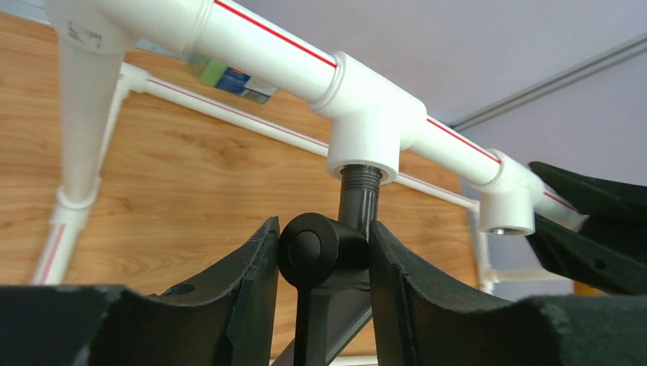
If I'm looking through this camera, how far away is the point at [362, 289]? I'd say 14.7 cm.
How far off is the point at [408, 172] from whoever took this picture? 81.8 cm from the camera.
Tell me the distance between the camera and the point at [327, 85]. It's 15.4 cm away.
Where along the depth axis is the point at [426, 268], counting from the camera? 9.2 cm from the camera.
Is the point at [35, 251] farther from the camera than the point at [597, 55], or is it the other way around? the point at [597, 55]
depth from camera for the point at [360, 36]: I'd estimate 58.0 cm.
